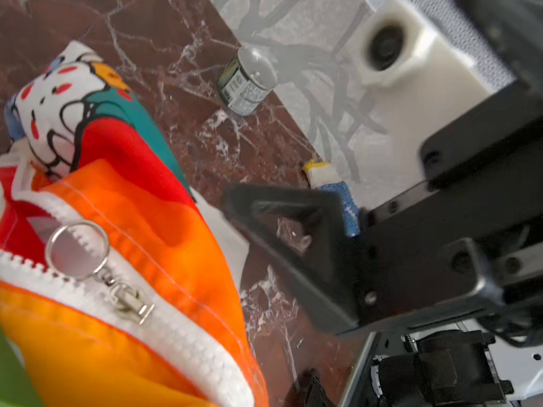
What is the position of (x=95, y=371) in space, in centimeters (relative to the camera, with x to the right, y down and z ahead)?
(-5.2, 4.6, 9.5)

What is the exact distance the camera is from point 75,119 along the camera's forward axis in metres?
0.169

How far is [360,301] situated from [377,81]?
10.4 cm

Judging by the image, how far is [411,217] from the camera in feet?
0.564

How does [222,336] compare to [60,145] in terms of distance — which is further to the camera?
[60,145]

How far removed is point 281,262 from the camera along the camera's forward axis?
0.484 feet

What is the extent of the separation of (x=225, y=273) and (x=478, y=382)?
0.408 m

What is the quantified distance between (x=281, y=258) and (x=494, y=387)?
1.252 feet

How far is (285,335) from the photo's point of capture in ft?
1.433

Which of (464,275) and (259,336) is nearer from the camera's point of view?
(464,275)

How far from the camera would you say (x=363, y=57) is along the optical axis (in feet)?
0.669

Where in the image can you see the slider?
[132, 301]

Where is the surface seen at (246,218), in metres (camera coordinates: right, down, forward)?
(-0.011, 0.006, 0.143)

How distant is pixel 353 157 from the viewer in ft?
2.473

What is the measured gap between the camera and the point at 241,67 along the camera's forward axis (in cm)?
52.7

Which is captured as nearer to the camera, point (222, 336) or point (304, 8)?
point (222, 336)

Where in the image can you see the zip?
(175, 342)

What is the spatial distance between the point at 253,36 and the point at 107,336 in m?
0.737

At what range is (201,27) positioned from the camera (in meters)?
0.616
